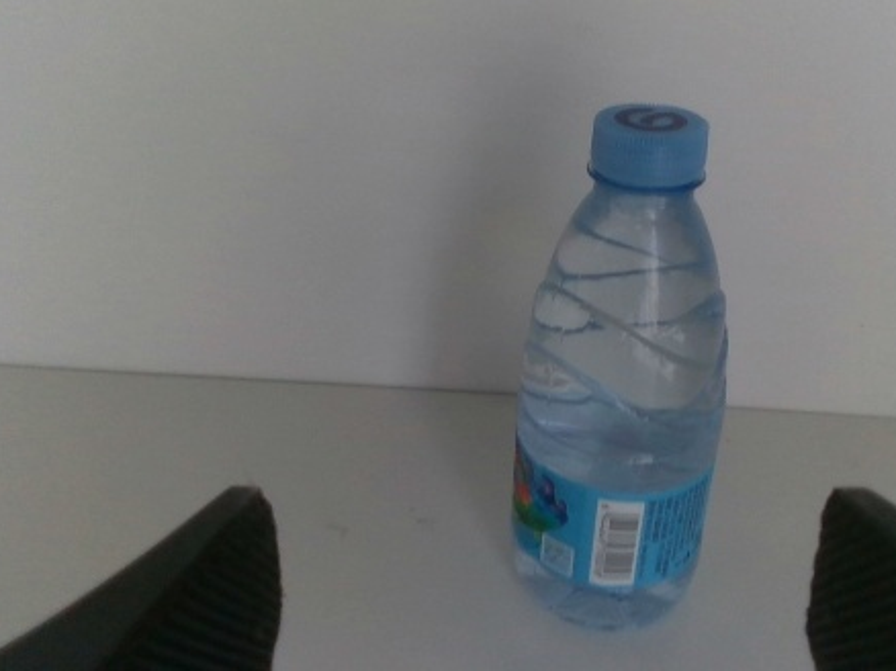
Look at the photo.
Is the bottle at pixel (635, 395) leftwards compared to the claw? no
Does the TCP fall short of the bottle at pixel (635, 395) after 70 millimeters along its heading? yes
